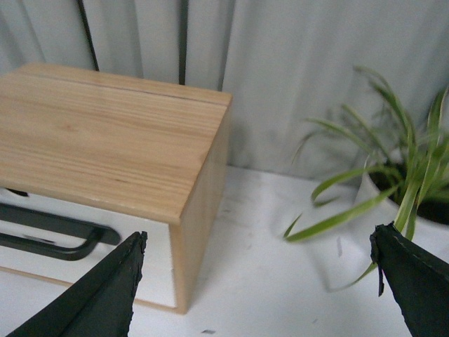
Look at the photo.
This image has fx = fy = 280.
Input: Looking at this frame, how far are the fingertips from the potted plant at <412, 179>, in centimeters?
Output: 36.0 centimeters
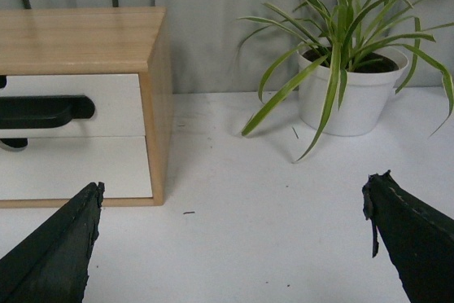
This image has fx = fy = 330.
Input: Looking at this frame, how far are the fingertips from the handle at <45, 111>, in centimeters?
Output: 28.2 centimeters
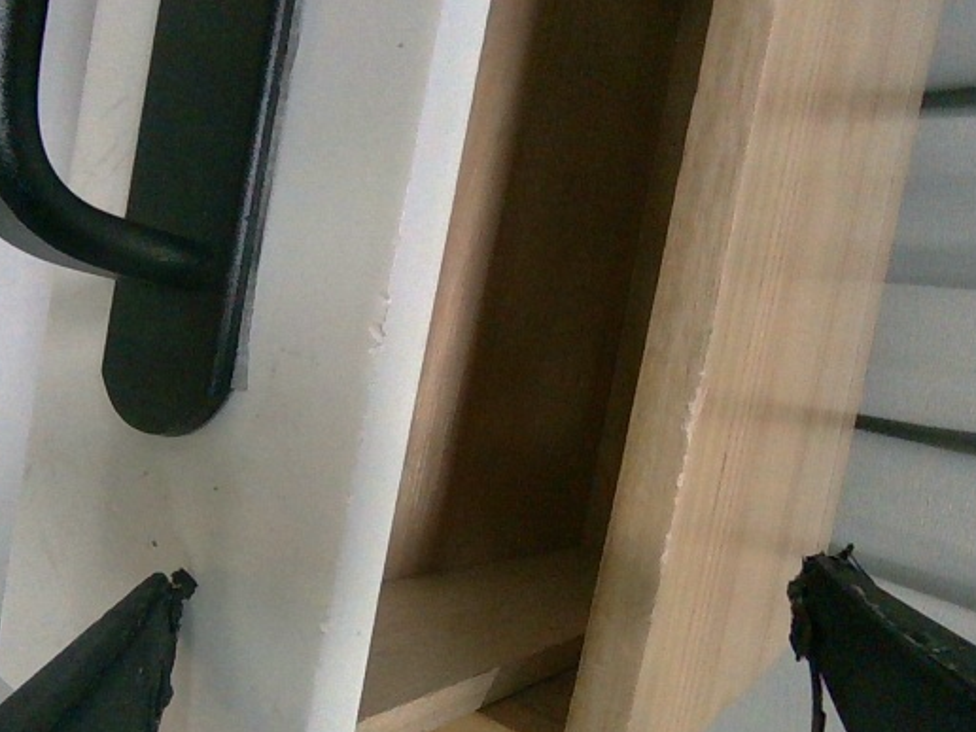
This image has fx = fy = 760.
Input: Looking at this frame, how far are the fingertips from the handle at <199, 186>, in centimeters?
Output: 6.4 centimeters
